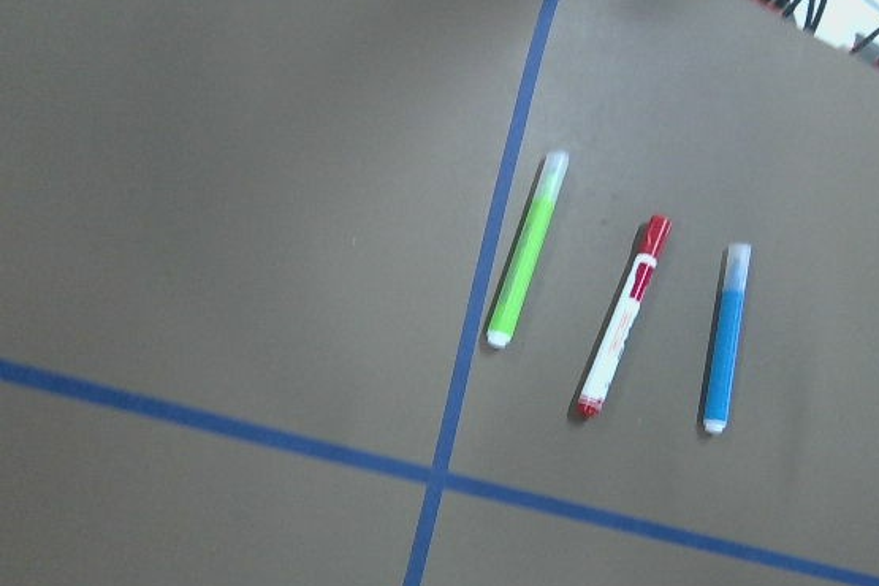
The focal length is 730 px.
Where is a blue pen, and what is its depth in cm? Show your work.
Pixel: (737, 265)
Edges: (713, 434), (741, 243)
Span in the image = sqrt((741 - 713)^2 + (434 - 243)^2) = 193 px
Physical span: about 14.0 cm
Distance = focal length * physical span / span in the image = 730 * 14.0 / 193 = 53.0 cm
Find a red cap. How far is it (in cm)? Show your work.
Pixel: (659, 225)
Edges: (648, 254), (663, 217)
Span in the image = sqrt((663 - 648)^2 + (254 - 217)^2) = 40 px
Physical span: about 2.9 cm
Distance = focal length * physical span / span in the image = 730 * 2.9 / 40 = 52.9 cm
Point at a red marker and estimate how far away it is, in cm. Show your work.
Pixel: (610, 349)
Edges: (584, 417), (662, 216)
Span in the image = sqrt((662 - 584)^2 + (417 - 216)^2) = 216 px
Physical span: about 15.1 cm
Distance = focal length * physical span / span in the image = 730 * 15.1 / 216 = 51.0 cm
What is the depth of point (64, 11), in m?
0.399
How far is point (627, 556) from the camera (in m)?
0.474
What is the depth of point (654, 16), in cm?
54.0
